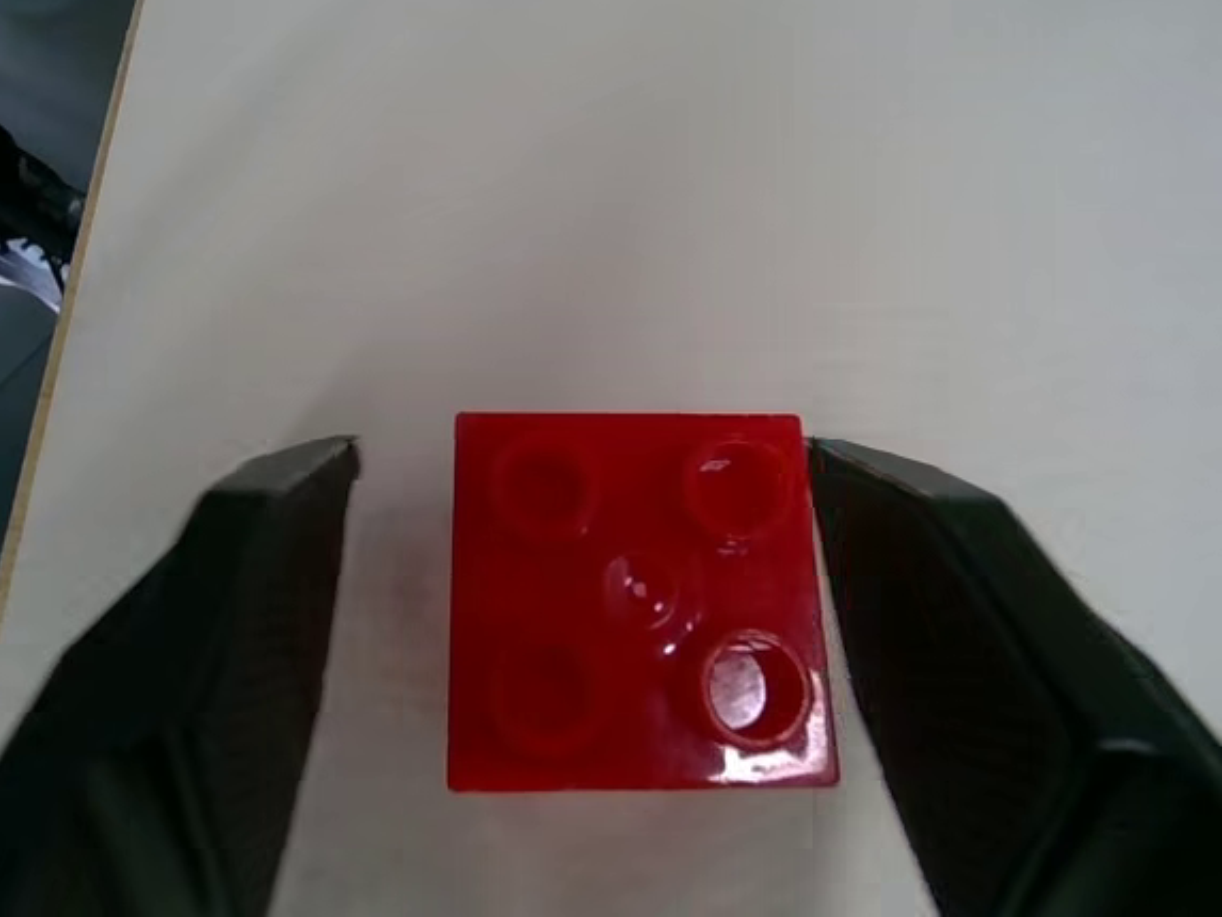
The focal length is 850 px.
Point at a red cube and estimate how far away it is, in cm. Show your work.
Pixel: (636, 638)
Opposite edges: (642, 414), (642, 787)
Size in the image = 787 - 414 = 373 px
Real size: about 3.4 cm
Distance from the camera = focal length * real size / size in the image = 850 * 3.4 / 373 = 7.7 cm
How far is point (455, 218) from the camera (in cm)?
13.0
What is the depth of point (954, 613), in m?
0.070
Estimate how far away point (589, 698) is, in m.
0.074
